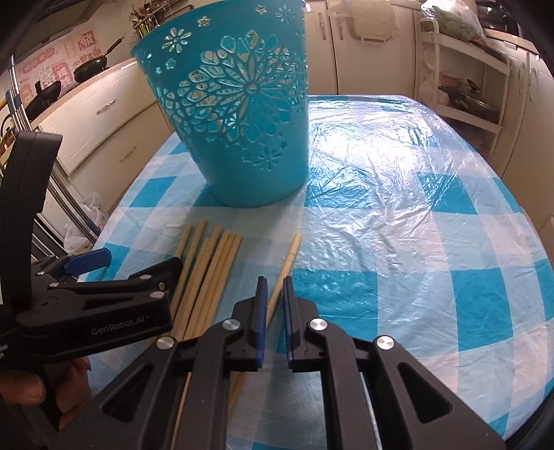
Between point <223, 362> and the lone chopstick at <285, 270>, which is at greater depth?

The lone chopstick at <285, 270>

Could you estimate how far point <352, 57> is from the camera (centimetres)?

63.6 cm

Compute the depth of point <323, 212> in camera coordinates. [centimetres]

16.5 cm

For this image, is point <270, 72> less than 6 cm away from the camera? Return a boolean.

False

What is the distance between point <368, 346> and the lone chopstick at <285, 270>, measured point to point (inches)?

3.0 in

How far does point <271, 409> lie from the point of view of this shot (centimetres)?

8.3 cm

